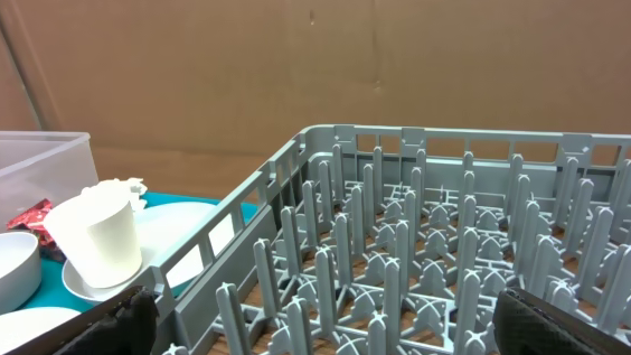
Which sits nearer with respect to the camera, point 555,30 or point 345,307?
point 345,307

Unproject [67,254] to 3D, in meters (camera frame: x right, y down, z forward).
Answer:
(-0.240, 0.075, 0.356)

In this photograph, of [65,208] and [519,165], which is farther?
[519,165]

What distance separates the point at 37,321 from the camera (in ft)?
1.092

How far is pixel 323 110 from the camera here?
637 mm

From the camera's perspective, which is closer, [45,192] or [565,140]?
[565,140]

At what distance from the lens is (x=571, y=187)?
1.390ft

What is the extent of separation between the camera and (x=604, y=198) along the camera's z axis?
0.429 metres

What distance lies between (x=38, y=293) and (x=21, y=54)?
2.477 ft

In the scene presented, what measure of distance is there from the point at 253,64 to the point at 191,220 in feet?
1.002

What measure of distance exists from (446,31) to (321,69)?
204mm

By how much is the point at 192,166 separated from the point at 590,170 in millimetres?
627

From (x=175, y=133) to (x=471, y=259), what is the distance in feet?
2.128

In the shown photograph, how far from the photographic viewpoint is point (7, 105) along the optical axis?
91.1 cm

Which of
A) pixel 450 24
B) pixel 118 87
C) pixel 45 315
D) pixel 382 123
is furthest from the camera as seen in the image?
pixel 118 87

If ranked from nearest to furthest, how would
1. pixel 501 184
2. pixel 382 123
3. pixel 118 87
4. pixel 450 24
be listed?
pixel 501 184 < pixel 450 24 < pixel 382 123 < pixel 118 87

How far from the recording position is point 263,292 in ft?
1.006

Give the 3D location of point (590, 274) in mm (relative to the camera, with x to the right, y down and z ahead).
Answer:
(245, 87, 316)

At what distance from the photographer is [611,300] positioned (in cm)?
26.8

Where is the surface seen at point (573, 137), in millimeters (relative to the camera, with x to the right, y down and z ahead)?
(304, -47, 415)

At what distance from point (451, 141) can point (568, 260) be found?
26.4 centimetres

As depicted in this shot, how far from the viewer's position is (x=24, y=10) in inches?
31.83

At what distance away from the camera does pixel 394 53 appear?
55.6 centimetres
